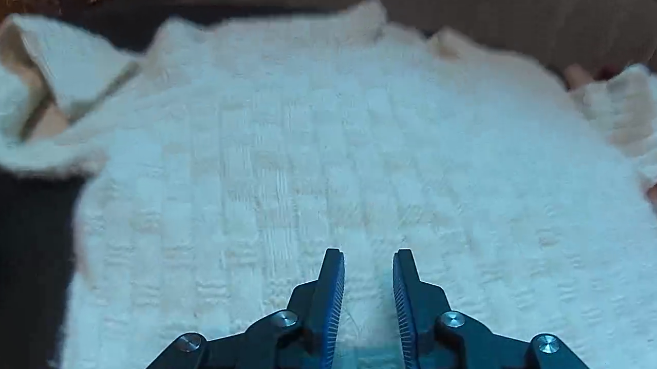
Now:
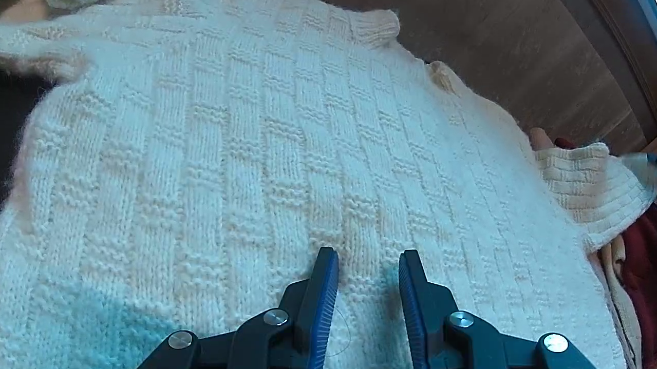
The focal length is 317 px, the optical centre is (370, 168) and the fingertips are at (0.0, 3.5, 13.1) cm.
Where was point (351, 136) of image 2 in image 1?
[338, 146]
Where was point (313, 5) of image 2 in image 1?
[294, 26]
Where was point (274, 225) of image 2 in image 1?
[267, 245]
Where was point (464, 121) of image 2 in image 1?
[474, 88]
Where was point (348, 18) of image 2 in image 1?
[330, 26]
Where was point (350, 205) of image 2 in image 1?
[335, 213]
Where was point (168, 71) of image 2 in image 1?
[172, 139]
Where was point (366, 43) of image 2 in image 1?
[353, 44]
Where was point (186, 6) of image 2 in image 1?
[176, 76]
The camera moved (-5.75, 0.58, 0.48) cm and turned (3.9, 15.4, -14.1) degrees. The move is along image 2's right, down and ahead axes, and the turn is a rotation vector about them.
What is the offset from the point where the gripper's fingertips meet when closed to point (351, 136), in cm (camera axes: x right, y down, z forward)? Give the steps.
In image 1: (338, 146)
Lens distortion: small
With the camera's turn undone = (338, 146) rotated by (-3.9, -15.4, 14.1) degrees = (253, 148)
Shift in x = 253 - 351 = -98 px
Pixels from centre = 253 - 370 = -117 px
Depth = (focal length × move right - pixels from centre × move ahead) / shift = (317 × (-5.75) - (-117) × 0.48) / (-98) = (-1822.75 - (-56.16)) / (-98) = -1766.59 / (-98) = 18.0 cm
Right of the camera = (x - centre x) × depth / focal length = (351 - 370) × 18.0 / 317 = -1.1 cm
Down from the camera = (y - centre y) × depth / focal length = (136 - 168) × 18.0 / 317 = -1.8 cm
Offset = (right, down, depth) - fingertips = (-1.1, -1.8, 18.0) - (0.0, 3.5, 13.1) = (-1.1, -5.3, 4.9) cm
Would closing now pinch that exact spot? no
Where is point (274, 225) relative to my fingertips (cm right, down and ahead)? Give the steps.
In image 1: (267, 245)
Lens distortion: small
With the camera's turn undone = (267, 245) rotated by (-3.9, -15.4, 14.1) degrees = (136, 238)
Shift in x = 136 - 274 = -138 px
Pixels from centre = 136 - 370 = -234 px
Depth = (focal length × move right - pixels from centre × move ahead) / shift = (317 × (-5.75) - (-234) × 0.48) / (-138) = (-1822.75 - (-112.32)) / (-138) = -1710.43 / (-138) = 12.4 cm
Right of the camera ≈ -3.9 cm
Down from the camera ≈ 2.3 cm
Offset = (right, down, depth) - fingertips = (-3.9, 2.3, 12.4) - (0.0, 3.5, 13.1) = (-3.9, -1.2, -0.7) cm
Would closing now pinch that exact spot? maybe
